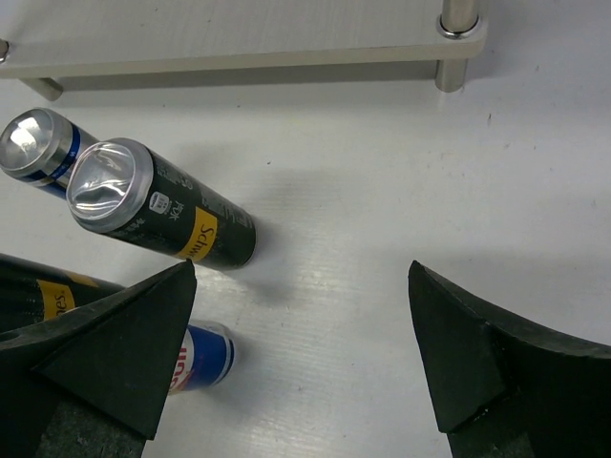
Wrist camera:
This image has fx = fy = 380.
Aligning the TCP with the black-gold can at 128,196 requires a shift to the left.
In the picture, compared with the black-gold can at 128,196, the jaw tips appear lower.
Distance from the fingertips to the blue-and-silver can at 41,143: 0.20 metres.
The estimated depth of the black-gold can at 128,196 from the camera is 0.19 metres.
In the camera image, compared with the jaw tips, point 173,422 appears lower.
